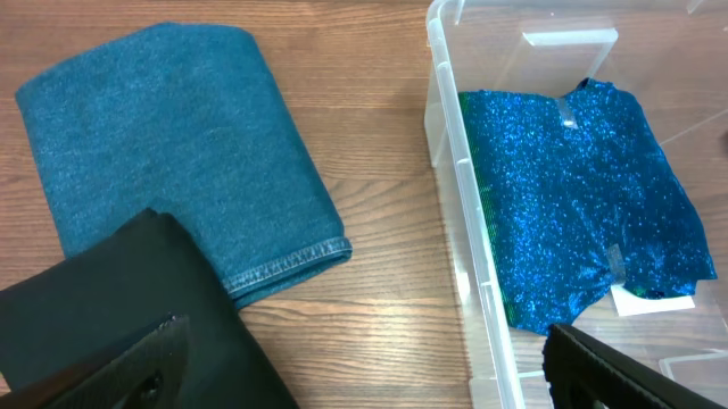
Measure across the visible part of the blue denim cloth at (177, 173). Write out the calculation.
Real size ≈ 22.4 cm
Edge pixels: (56, 224), (293, 125)
Size in the image = √((293 - 56)² + (224 - 125)²) = 257 px
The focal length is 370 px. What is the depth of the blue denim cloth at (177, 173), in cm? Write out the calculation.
Depth = focal length · real size / size in the image = 370 · 22.4 / 257 = 32.2 cm
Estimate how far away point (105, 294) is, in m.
0.256
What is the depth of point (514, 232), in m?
0.317
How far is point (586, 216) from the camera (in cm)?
33.1
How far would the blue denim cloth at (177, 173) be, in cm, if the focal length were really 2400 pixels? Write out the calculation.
Depth = focal length · real size / size in the image = 2400 · 22.4 / 257 = 209.2 cm
